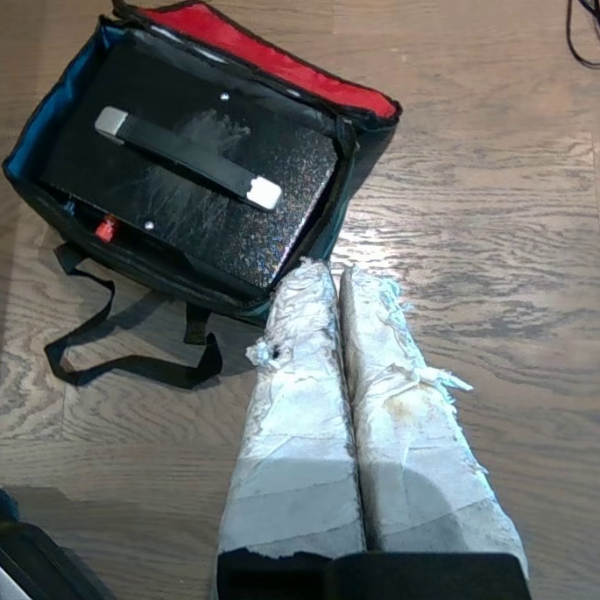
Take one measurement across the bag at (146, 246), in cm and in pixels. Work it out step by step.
Actual size ~ 45.0 cm
Endpoints: (74, 384), (256, 37)
Apparent size = sqrt((256 - 74)**2 + (384 - 37)**2) = 392 px
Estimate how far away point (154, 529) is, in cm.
58.3
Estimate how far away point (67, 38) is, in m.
0.689
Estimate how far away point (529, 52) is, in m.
0.673
